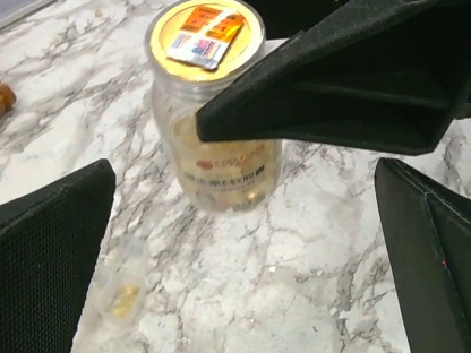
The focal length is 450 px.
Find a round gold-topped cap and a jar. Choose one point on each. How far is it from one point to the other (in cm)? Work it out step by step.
Round gold-topped cap: pixel (246, 45), depth: about 14.0 cm
Jar: pixel (206, 39), depth: about 14.0 cm
Offset across the image: about 1.3 cm
Depth offset = 14.0 - 14.0 = 0.0 cm
Straight-line distance = sqrt(offset across the image^2 + depth offset^2) = sqrt(1.3^2 + 0.0^2) = 1.3 cm
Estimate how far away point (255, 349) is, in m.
0.377
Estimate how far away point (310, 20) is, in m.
0.182
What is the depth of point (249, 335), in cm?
38.5
